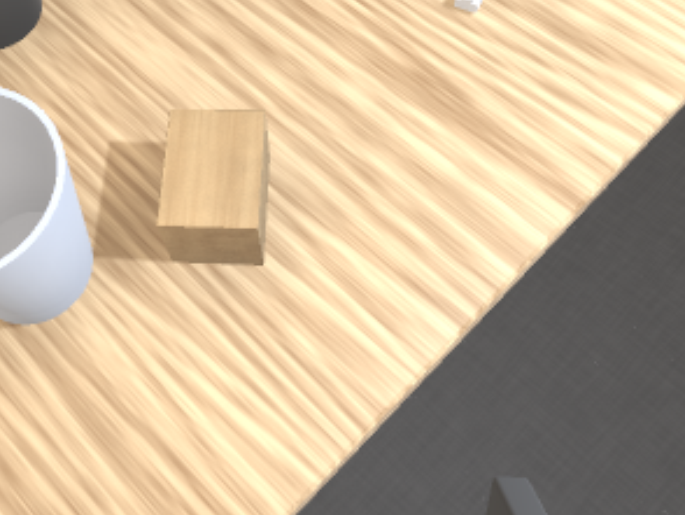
Could you tell me how far apart the block @ <215, 187> and the surface at <565, 394> really are? Somewhere around 34 in.
How far back from the lens is the block @ <215, 187>? Roughly 13 in from the viewpoint.
Give me the range from the camera to the surface at <667, 322>. It's about 45 in away.
Who's closer to the camera, the surface at <467, 80> or the surface at <492, 374>? The surface at <467, 80> is the nearer one.
Depth to the surface at <632, 506>, please. The depth is 42 in.
What's the depth of the surface at <350, 159> in this frame? I'd estimate 15 in.
Please give distance of the surface at <667, 322> from the surface at <492, 374>. Looks like 9 in.
